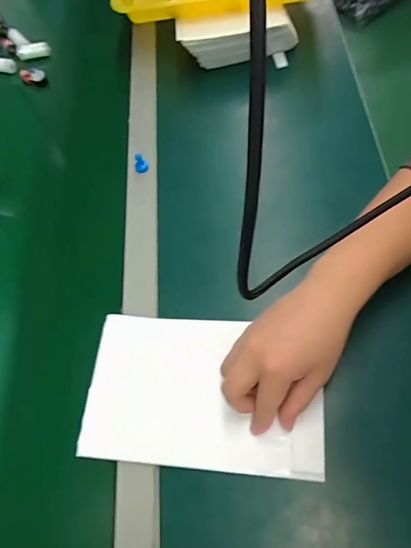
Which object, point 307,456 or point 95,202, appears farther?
point 95,202

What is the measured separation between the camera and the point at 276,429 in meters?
0.367

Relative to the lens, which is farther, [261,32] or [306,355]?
[306,355]

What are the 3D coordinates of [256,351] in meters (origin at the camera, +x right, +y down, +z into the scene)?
(0.046, 0.070, 0.342)

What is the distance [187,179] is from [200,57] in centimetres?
17.8

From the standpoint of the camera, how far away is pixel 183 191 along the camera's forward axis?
2.283ft

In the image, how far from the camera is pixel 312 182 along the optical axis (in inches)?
40.66

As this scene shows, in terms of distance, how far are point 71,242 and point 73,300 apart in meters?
0.109

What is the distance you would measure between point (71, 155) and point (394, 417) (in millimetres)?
847

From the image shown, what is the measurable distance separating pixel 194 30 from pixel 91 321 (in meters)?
0.515

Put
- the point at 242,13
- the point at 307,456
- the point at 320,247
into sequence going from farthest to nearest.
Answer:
1. the point at 242,13
2. the point at 307,456
3. the point at 320,247

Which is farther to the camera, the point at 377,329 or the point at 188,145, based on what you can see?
the point at 188,145

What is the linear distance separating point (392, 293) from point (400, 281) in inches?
0.57

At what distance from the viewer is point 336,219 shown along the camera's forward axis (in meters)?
1.113

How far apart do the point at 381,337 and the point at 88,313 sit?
0.560 meters

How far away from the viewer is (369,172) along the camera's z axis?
41.68 inches

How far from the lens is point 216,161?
66.9 cm

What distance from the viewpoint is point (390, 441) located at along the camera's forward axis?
36.7cm

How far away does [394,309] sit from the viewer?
0.391 metres

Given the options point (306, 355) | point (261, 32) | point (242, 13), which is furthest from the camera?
point (242, 13)

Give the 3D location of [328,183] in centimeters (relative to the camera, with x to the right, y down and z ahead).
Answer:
(32.4, -23.1, 104.3)

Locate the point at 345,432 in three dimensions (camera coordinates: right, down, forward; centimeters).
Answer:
(14.1, 16.1, 38.2)

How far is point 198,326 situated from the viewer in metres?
0.428
